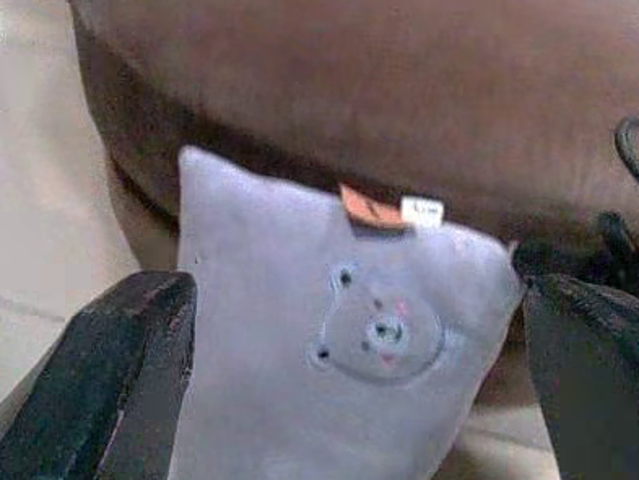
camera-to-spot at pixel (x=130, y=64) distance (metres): 0.566
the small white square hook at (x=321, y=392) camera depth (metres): not in frame
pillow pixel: (x=332, y=401)
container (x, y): no container visible
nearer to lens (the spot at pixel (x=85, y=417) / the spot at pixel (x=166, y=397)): spot at pixel (x=85, y=417)
